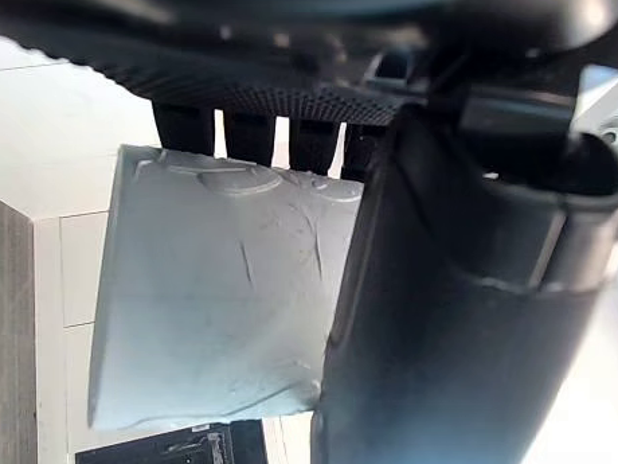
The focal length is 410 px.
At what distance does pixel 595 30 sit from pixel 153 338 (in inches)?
3.83

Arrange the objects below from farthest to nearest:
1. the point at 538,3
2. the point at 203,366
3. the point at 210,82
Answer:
1. the point at 203,366
2. the point at 210,82
3. the point at 538,3

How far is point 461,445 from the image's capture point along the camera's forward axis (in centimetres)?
6.2

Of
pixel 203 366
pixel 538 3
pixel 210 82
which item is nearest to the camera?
pixel 538 3

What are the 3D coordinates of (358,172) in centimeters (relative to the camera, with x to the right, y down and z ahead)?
(1.5, -1.9, 12.7)

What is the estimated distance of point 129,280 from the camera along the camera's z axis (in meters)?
0.095

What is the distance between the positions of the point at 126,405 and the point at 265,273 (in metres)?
0.042

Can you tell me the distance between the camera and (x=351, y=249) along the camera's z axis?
6.9 cm

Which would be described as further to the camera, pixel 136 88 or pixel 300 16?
pixel 136 88

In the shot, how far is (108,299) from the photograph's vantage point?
0.093 metres

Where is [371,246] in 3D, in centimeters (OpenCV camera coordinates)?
(0.9, 0.2, 6.1)

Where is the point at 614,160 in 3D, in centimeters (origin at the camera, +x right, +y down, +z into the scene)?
(4.2, -1.0, 5.4)

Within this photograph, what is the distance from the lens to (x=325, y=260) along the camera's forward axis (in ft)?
0.347

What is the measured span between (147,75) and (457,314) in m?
0.062

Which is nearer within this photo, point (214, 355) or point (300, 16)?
point (300, 16)

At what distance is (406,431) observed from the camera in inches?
2.48

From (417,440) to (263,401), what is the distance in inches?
1.75

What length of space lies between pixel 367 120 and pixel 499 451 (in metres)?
0.066

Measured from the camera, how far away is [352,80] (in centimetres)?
5.5

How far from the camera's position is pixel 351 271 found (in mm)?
68

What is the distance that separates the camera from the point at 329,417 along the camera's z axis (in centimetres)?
7.3

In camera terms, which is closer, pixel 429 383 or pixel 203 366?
pixel 429 383

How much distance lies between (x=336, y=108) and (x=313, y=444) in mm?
69
